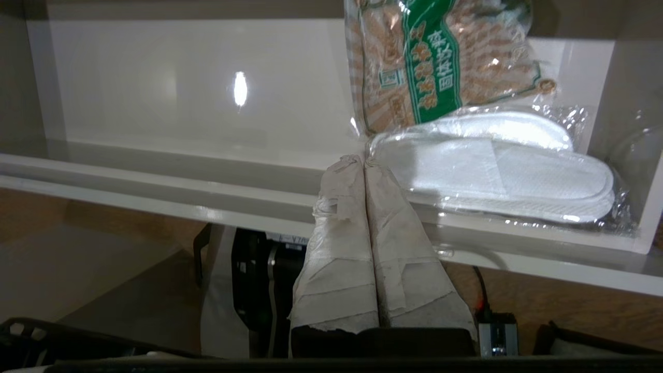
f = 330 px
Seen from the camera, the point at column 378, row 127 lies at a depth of 50.5 centimetres.
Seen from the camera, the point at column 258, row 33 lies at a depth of 55.1 centimetres.
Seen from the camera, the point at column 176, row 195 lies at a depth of 42.1 centimetres.
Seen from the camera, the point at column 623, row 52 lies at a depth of 40.7 centimetres.
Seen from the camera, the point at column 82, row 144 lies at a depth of 70.6 centimetres.
